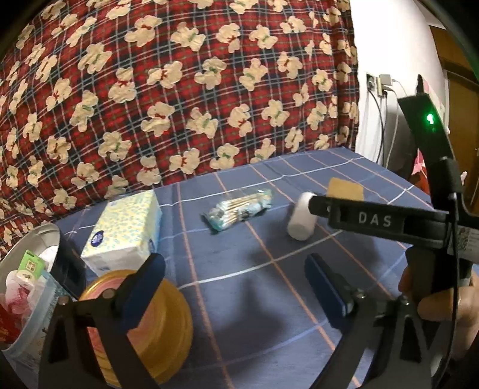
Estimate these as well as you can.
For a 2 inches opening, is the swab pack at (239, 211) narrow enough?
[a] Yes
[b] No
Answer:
a
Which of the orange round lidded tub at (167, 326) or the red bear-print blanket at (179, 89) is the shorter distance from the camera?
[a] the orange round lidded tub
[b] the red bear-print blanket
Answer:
a
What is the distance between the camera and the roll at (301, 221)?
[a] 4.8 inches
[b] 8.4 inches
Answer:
b
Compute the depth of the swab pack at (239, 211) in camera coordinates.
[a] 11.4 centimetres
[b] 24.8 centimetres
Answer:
b
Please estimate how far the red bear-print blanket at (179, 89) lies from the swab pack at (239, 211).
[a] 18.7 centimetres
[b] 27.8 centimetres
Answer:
b
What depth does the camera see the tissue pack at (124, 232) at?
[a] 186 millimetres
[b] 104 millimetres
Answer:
a
